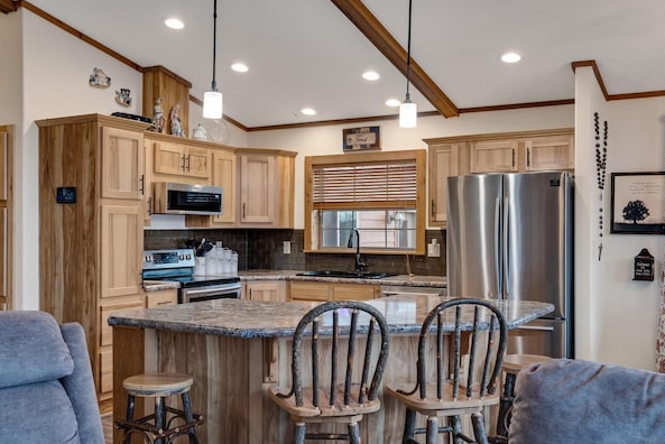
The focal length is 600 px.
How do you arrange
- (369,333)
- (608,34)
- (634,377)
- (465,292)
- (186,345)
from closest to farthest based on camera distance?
1. (634,377)
2. (369,333)
3. (186,345)
4. (608,34)
5. (465,292)

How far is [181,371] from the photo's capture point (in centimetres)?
279

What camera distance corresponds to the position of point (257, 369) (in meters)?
2.58

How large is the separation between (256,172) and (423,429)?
3.94 meters

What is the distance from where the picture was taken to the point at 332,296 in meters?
5.58

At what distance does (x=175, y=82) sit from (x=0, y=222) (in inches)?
77.1

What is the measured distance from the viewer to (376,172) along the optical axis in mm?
6120

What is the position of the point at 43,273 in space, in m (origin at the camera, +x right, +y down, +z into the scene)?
(-2.21, 0.39, 4.58)

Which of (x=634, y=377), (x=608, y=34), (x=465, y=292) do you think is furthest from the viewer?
(x=465, y=292)

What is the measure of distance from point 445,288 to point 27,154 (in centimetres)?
348

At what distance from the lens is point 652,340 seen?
16.2 ft

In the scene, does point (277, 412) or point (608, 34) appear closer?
point (277, 412)

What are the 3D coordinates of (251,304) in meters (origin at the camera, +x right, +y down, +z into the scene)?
(-0.44, 0.45, 3.23)

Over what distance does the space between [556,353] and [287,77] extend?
10.4ft

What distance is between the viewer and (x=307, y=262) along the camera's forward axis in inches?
253

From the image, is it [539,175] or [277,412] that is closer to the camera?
[277,412]

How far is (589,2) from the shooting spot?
11.5ft

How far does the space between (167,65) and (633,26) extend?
3.70 metres

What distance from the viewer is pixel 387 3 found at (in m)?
3.80

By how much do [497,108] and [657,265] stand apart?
1900mm

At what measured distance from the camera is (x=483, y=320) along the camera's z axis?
2792 mm

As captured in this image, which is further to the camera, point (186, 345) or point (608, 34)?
point (608, 34)

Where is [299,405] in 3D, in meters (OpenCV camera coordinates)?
(-0.12, 0.70, 2.29)
